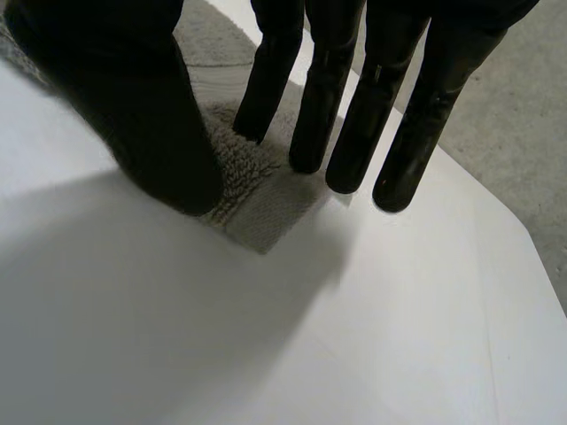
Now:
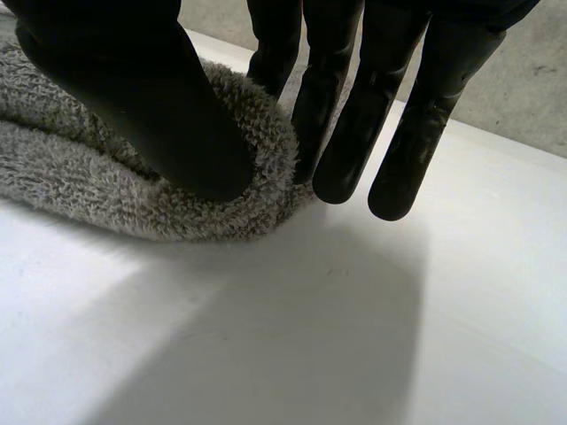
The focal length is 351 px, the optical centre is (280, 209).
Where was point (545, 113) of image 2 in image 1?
[457, 117]
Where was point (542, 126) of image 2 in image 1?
[452, 128]
